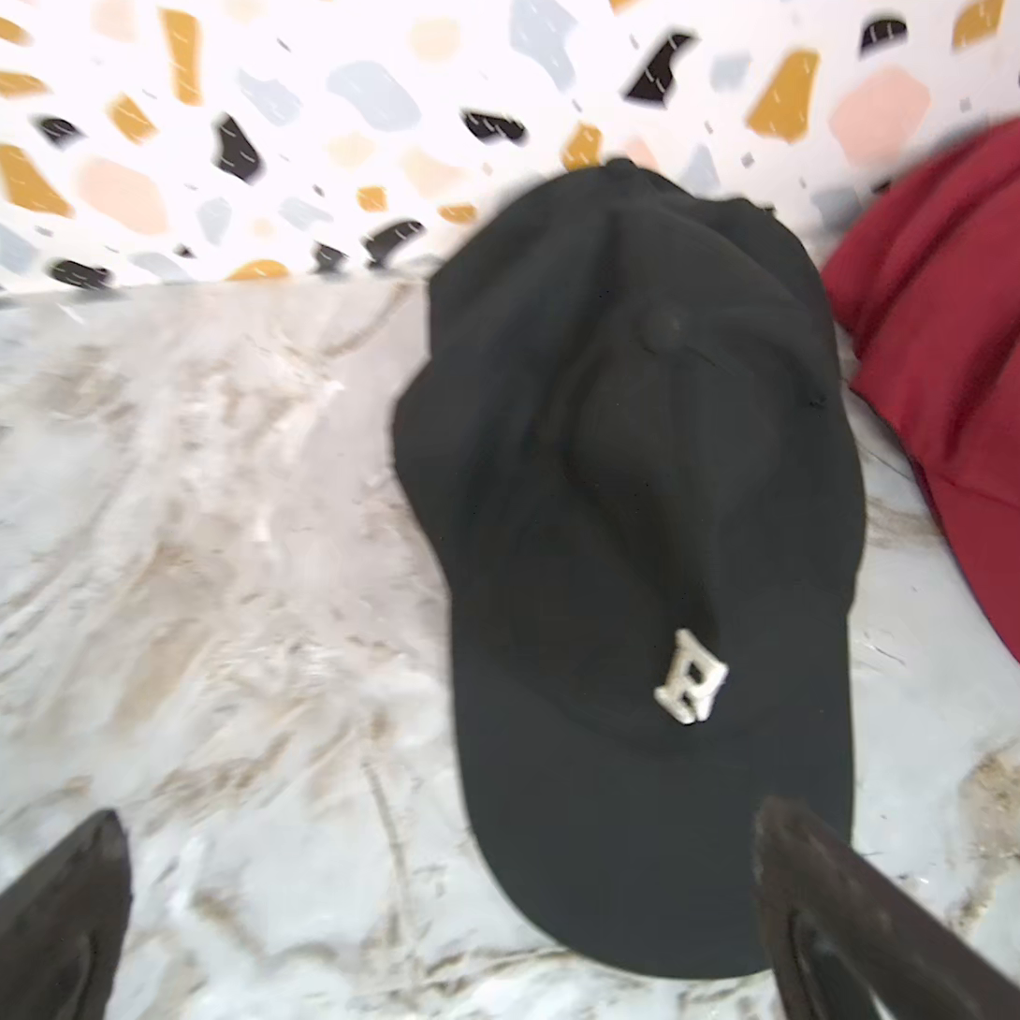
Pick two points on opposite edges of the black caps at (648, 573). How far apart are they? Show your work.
Physical span ~ 18.1 cm
Opposite edges: (449, 611), (865, 532)
Span in the image = sqrt((865 - 449)**2 + (611 - 532)**2) = 423 px
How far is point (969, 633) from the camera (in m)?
0.291
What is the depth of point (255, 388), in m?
0.412
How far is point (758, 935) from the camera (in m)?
0.241
